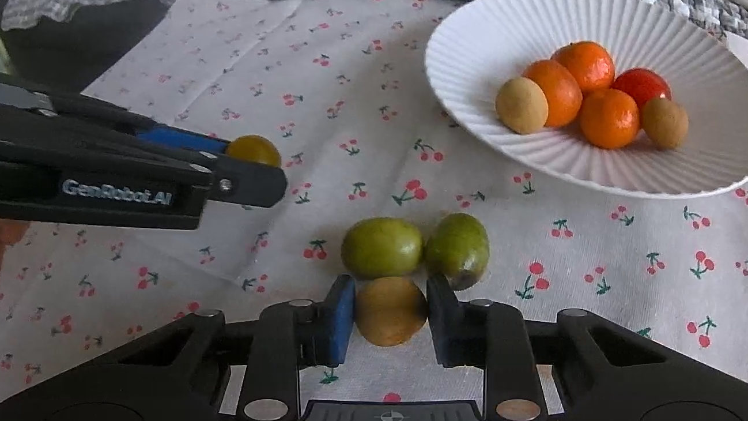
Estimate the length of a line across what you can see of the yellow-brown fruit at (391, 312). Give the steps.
Actual size ≈ 2.1 cm
Edges: (391, 277), (391, 346)
Apparent size = 346 - 277 = 69 px
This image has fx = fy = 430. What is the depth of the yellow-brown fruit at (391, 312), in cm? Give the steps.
Depth = focal length · actual size / apparent size = 430 · 2.1 / 69 = 13.1 cm
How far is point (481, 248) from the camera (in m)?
0.172
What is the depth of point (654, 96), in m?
0.207
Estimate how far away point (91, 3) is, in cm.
57.2
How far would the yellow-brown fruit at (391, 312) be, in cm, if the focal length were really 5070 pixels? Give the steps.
Depth = focal length · actual size / apparent size = 5070 · 2.1 / 69 = 154.3 cm
